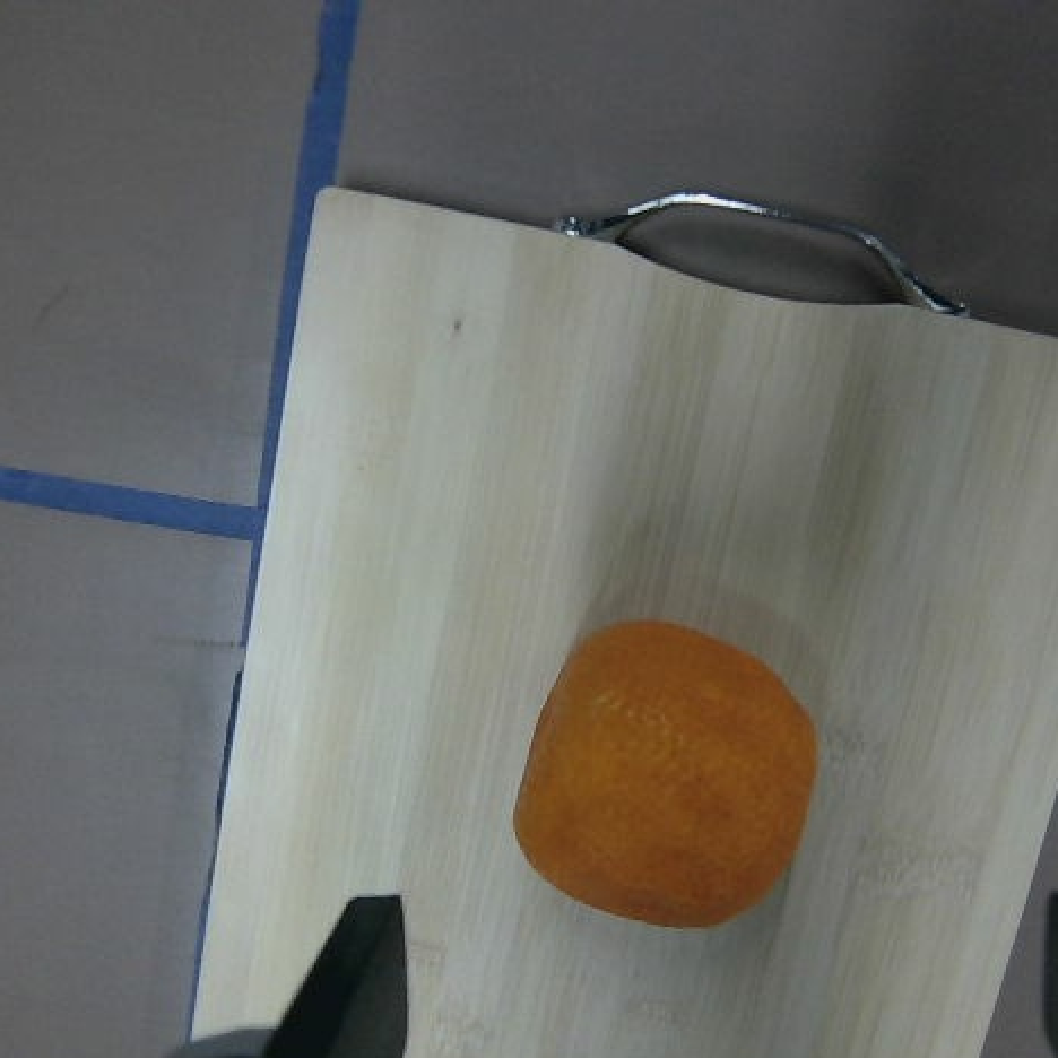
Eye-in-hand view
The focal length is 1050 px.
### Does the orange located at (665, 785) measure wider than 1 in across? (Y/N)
Y

